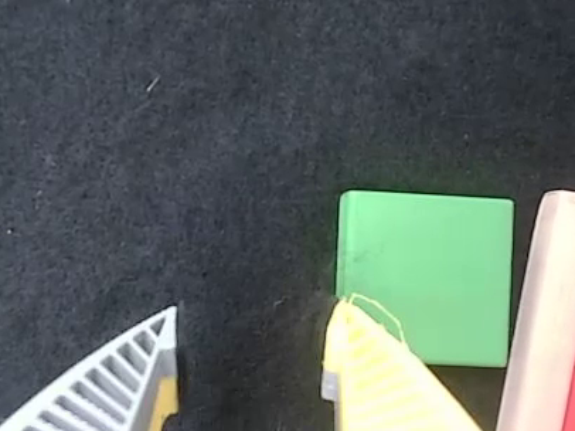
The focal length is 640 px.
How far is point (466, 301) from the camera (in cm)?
13.1
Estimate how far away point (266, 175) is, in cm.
13.8
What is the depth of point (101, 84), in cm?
13.8
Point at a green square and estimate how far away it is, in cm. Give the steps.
Position in the image: (425, 272)
Edges: (336, 275), (511, 282)
Span in pixels = √((511 - 336)² + (282 - 275)²) = 175 px
Actual span ≈ 3.5 cm
Depth = focal length × actual span / span in pixels = 640 × 3.5 / 175 = 12.8 cm
